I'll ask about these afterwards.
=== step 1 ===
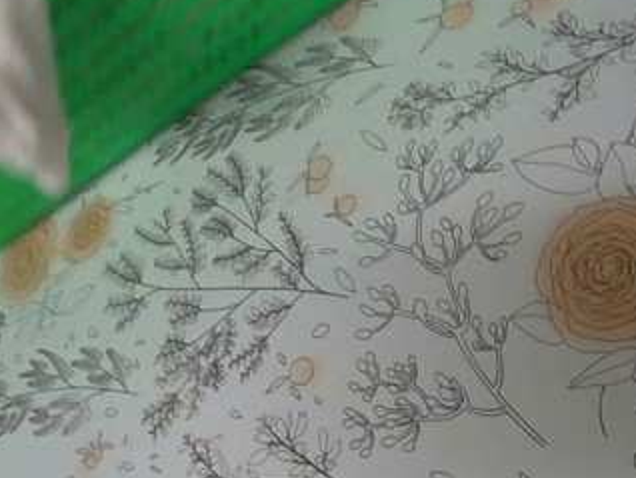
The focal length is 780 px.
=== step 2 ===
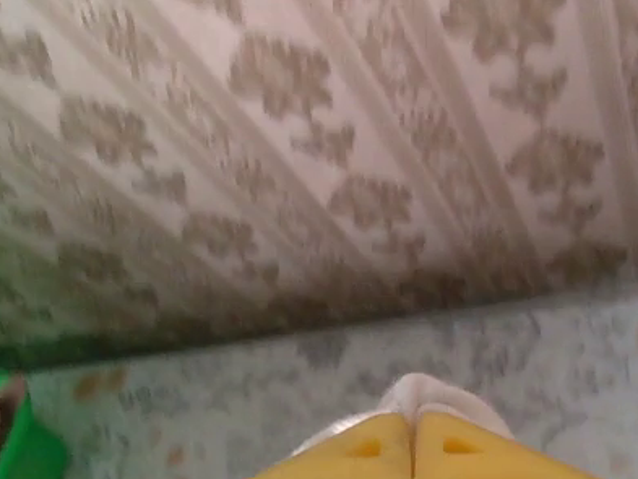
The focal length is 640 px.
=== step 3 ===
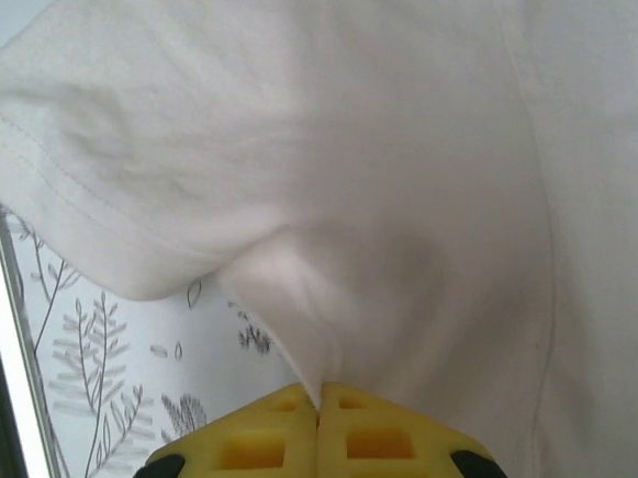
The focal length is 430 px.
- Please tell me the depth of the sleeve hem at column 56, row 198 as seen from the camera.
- 115 mm.
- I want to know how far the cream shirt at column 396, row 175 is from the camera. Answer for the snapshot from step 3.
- 140 mm.
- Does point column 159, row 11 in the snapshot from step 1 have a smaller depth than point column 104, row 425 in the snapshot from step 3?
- No.
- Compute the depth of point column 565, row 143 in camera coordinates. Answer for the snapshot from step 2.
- 403 mm.
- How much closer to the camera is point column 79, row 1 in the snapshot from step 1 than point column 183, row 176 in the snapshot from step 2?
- 236 mm.
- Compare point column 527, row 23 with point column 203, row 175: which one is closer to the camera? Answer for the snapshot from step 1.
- Point column 527, row 23.
